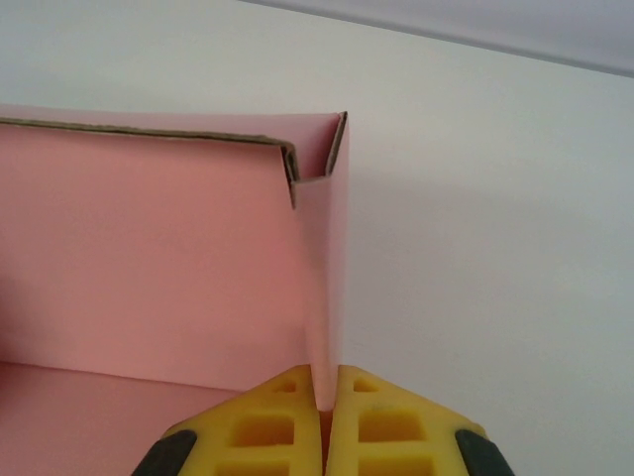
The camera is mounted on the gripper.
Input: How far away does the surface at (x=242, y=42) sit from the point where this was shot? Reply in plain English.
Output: Looks like 0.414 metres.
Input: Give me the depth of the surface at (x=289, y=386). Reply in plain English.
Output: Estimated at 0.082 metres.
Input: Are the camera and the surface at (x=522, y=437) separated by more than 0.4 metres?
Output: No.
